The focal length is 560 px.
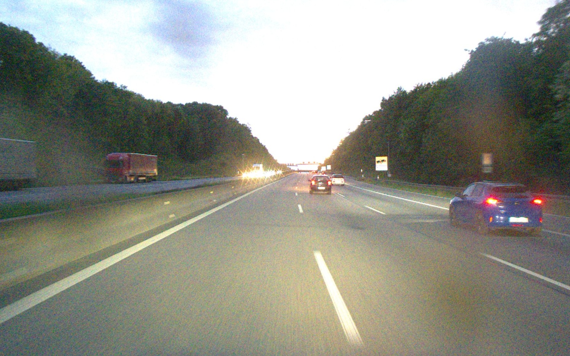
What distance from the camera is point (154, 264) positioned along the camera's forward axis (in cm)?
956

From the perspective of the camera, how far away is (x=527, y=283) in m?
8.19

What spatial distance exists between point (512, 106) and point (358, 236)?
61694 millimetres

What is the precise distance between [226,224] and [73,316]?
11.2m

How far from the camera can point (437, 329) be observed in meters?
5.70

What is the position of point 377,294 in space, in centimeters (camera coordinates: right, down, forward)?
(121, 145, 736)

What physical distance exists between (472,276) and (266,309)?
383 cm

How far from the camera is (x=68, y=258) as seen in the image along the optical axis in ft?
30.9

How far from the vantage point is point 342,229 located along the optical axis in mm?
16220

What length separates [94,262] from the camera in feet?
31.6

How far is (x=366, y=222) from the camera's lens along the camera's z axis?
18.9 meters

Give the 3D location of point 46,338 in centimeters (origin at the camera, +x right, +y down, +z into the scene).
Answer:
(-221, 141, 533)

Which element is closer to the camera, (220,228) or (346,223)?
(220,228)

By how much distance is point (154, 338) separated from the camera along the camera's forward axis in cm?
531

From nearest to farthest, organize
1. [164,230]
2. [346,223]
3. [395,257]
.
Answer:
[395,257] → [164,230] → [346,223]

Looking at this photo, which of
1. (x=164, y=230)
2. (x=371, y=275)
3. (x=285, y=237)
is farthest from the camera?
(x=164, y=230)

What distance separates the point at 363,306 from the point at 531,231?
903cm

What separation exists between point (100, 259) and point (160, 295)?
3.26 meters

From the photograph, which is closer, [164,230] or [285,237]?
[285,237]

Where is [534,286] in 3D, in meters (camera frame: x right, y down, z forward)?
(3.59, 1.48, 8.00)

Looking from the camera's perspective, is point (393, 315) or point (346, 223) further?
point (346, 223)

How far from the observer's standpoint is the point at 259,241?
12.9m

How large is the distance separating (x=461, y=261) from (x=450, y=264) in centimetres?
48
